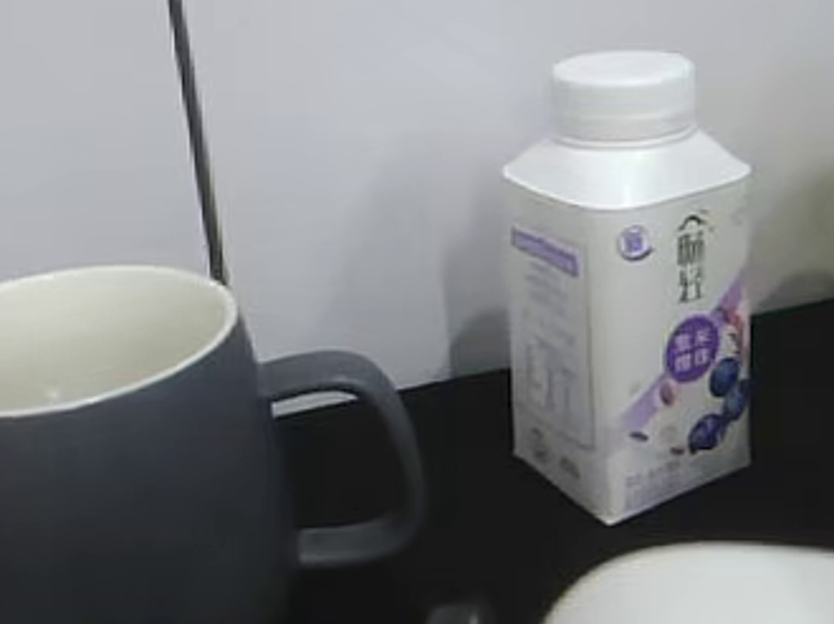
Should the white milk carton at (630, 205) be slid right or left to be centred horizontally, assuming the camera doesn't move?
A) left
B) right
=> A) left
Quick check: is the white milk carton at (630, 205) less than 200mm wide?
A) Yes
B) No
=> A) Yes
